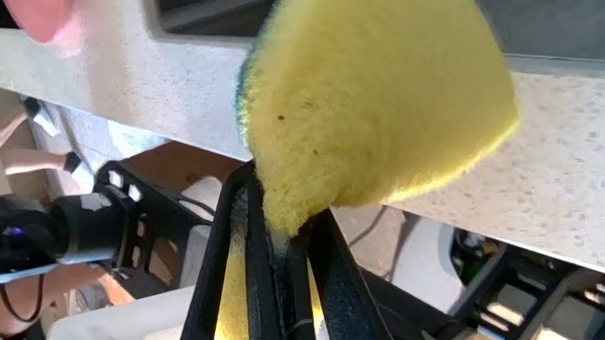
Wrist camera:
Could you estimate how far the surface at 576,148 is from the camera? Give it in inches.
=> 11.2 inches
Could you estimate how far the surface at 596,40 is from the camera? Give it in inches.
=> 12.1 inches
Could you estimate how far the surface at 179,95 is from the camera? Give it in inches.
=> 19.9 inches
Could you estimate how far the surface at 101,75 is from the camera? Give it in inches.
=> 23.7 inches
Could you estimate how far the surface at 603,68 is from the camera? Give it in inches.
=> 10.6 inches
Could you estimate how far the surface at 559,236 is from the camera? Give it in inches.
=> 12.0 inches
